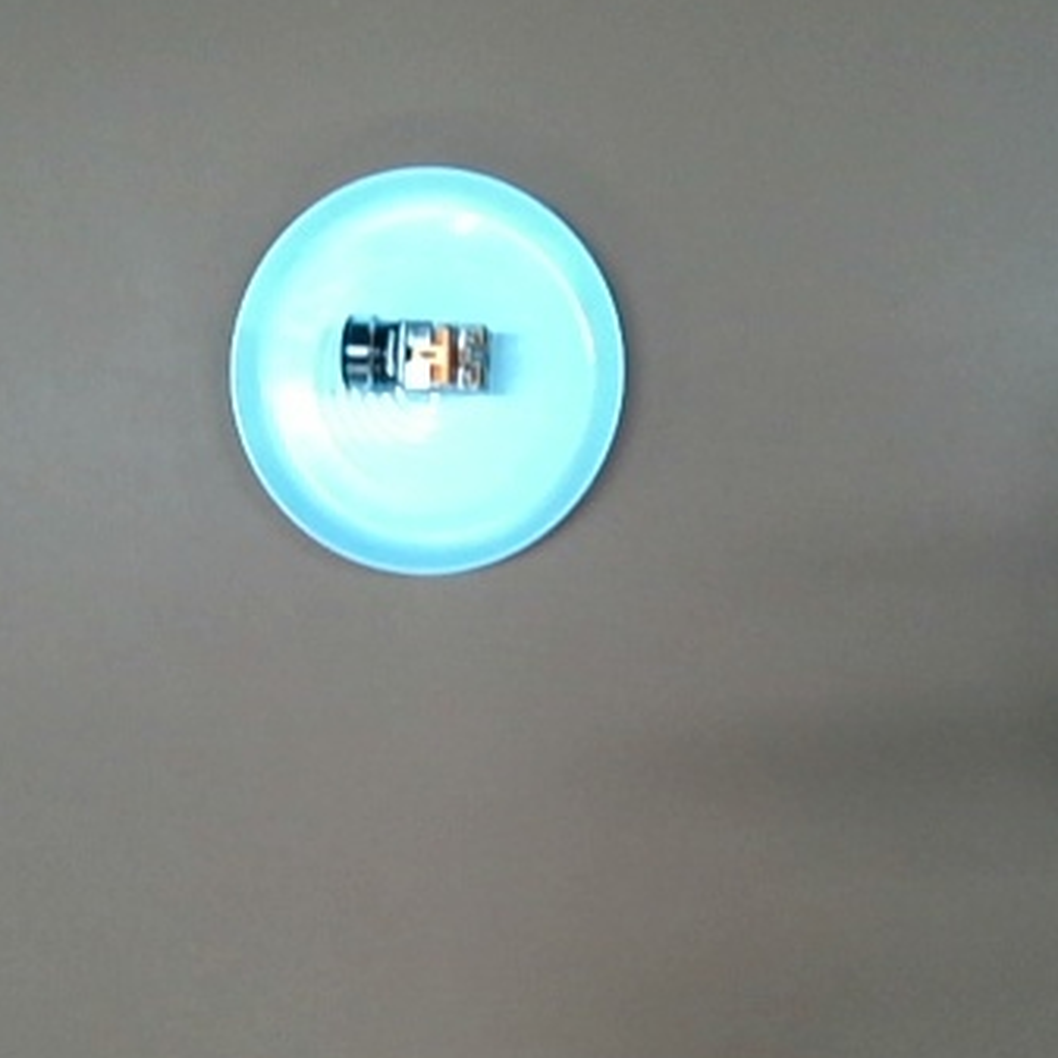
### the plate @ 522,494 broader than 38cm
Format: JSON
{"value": false}

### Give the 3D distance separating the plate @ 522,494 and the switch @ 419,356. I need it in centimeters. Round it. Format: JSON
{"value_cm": 8}

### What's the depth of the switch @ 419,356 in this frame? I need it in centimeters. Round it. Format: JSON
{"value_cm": 55}

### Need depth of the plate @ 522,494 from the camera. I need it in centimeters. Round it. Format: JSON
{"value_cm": 59}

